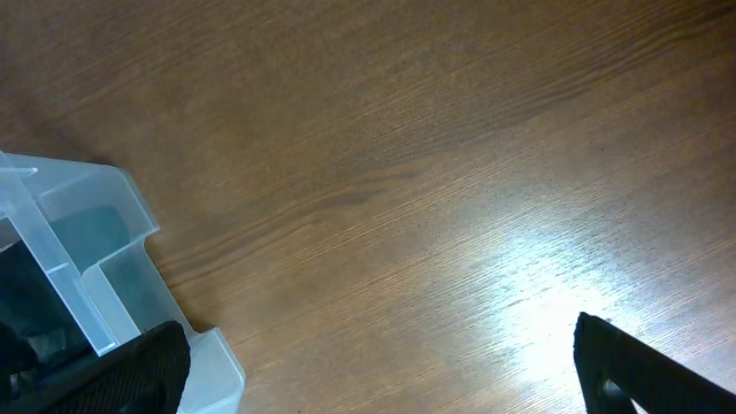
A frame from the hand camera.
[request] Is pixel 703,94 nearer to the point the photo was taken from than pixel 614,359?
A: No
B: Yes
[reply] A
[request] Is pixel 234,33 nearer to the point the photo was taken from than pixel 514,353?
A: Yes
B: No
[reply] A
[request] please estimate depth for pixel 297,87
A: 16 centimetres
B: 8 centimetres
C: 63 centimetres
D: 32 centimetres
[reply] D
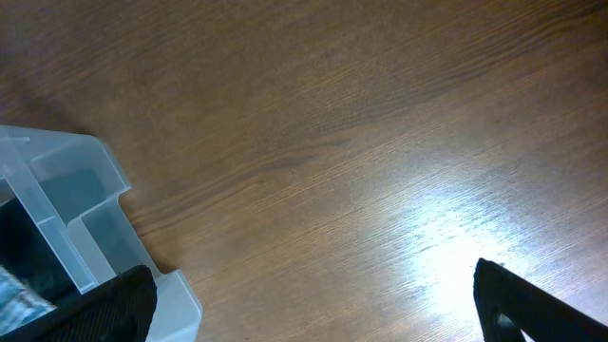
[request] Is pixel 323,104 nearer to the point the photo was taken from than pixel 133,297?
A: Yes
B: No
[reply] B
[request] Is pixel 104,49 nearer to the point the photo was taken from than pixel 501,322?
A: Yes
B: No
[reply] B
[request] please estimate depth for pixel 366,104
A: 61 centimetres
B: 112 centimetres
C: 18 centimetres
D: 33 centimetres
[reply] D
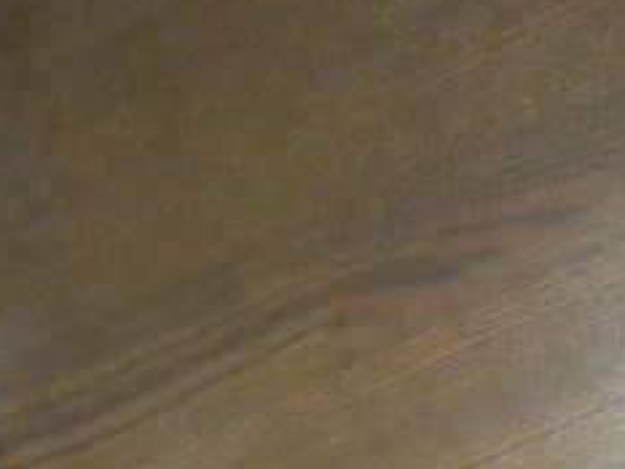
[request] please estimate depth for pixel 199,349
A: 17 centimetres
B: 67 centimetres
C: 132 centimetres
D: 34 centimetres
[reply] D
